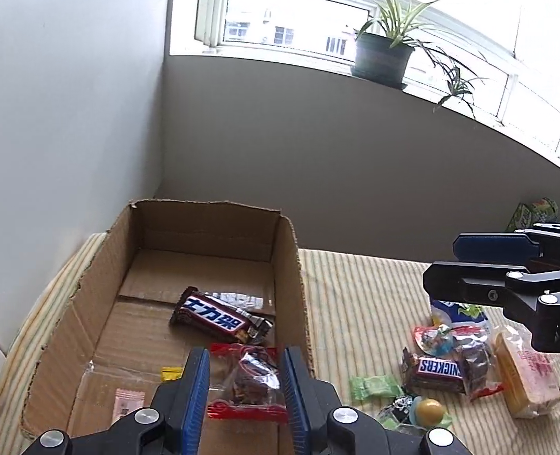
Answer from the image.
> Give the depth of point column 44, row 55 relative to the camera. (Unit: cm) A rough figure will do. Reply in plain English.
I'd estimate 20 centimetres.
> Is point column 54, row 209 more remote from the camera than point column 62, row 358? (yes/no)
yes
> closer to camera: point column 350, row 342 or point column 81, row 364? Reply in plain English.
Going with point column 81, row 364.
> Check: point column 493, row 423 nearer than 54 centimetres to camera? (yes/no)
yes
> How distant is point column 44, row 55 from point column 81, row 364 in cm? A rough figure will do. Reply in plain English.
Looks like 27 centimetres.
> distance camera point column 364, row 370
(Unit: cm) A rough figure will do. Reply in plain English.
Somewhere near 26 centimetres.
